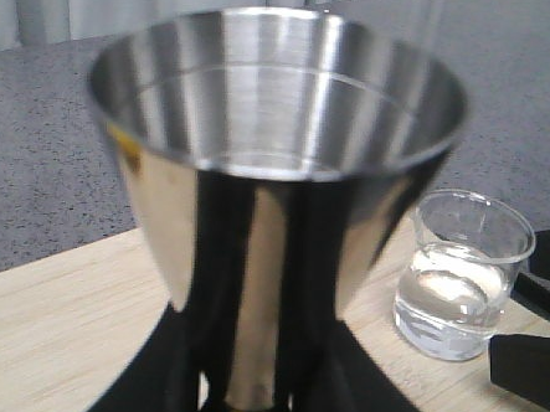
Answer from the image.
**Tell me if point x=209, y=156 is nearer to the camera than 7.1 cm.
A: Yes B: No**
B

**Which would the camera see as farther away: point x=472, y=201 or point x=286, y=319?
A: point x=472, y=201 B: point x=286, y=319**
A

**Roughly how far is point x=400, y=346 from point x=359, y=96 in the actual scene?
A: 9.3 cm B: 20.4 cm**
B

